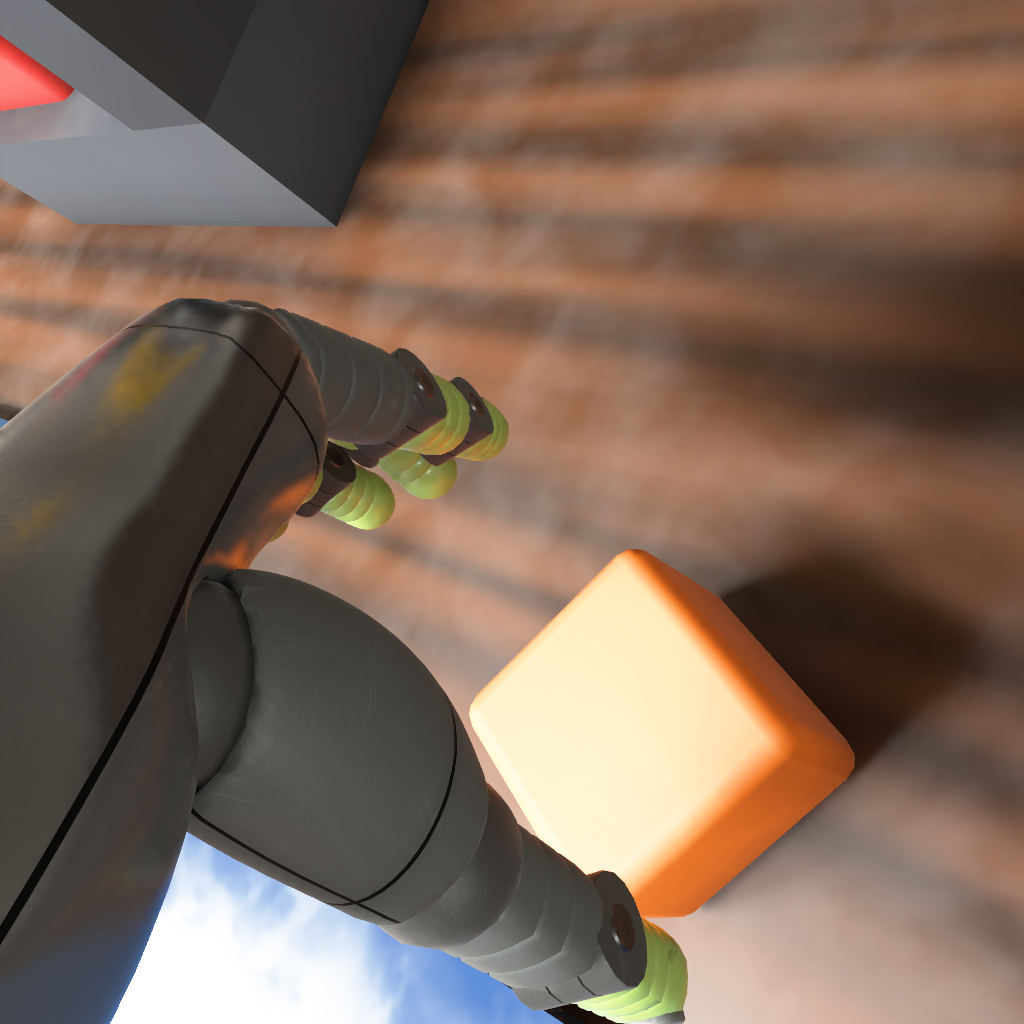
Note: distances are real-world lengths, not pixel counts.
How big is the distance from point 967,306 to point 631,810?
0.151 meters

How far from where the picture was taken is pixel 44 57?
1.135 feet

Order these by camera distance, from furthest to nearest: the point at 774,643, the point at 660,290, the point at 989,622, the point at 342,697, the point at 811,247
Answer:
1. the point at 660,290
2. the point at 811,247
3. the point at 774,643
4. the point at 989,622
5. the point at 342,697

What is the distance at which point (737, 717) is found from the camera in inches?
7.51

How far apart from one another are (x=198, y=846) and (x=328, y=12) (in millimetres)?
318

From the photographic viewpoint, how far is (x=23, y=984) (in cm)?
6.9

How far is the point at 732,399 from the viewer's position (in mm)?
272

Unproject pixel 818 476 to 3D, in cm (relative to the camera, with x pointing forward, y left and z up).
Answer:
(25.1, -8.0, 0.9)

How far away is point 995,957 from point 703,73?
0.875 ft

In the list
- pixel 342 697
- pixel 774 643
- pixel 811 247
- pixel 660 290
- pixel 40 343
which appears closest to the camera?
pixel 342 697

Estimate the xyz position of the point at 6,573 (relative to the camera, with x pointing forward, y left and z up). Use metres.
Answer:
(0.080, 0.042, -0.005)

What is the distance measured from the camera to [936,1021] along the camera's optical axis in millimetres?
199

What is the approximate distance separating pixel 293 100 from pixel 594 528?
0.724 ft

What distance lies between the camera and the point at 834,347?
0.260m

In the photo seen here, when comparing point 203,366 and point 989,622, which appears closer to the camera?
point 203,366

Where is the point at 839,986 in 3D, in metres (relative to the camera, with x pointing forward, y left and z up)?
(0.211, -0.072, -0.104)

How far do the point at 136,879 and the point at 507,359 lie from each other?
26.1 cm

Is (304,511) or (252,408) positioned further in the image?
(304,511)

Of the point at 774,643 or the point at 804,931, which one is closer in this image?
the point at 804,931

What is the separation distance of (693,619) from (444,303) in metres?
0.189

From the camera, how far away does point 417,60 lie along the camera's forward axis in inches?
16.20

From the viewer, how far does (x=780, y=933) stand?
0.221 metres

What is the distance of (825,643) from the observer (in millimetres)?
236
